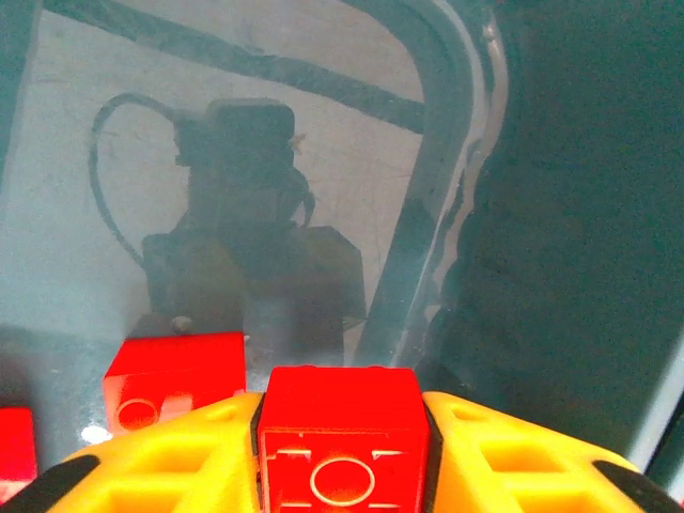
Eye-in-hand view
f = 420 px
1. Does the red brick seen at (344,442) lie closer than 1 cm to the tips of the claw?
No
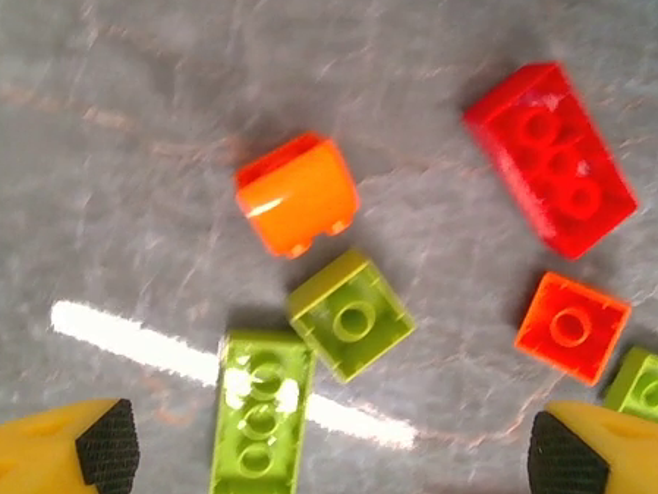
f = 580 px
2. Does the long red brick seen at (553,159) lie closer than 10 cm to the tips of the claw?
No
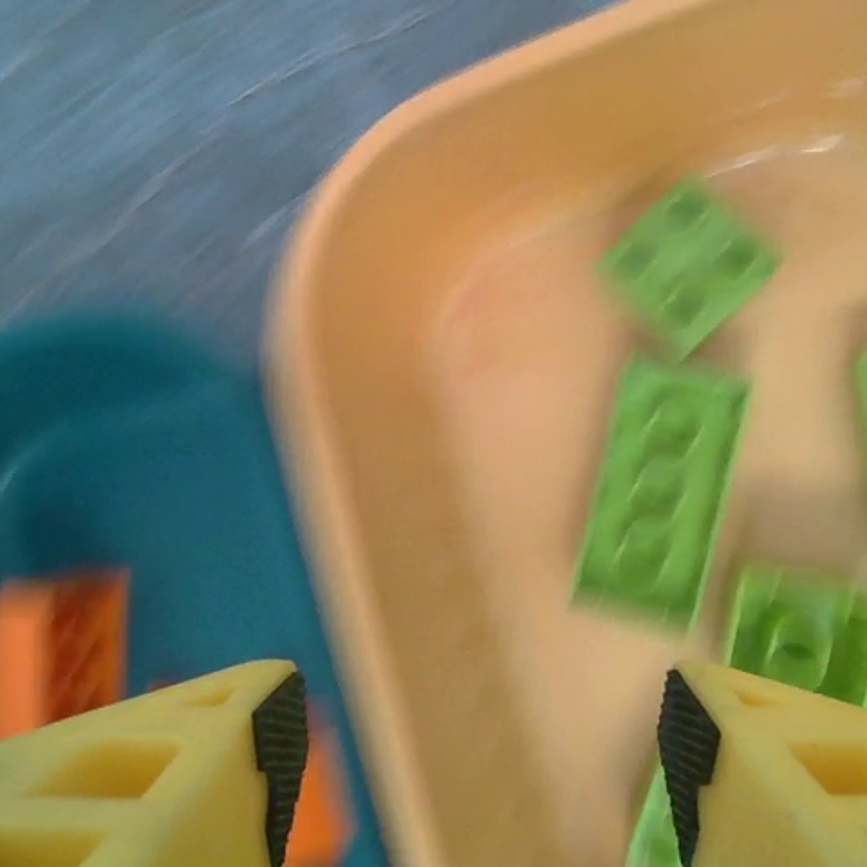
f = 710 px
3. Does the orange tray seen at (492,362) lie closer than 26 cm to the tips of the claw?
Yes
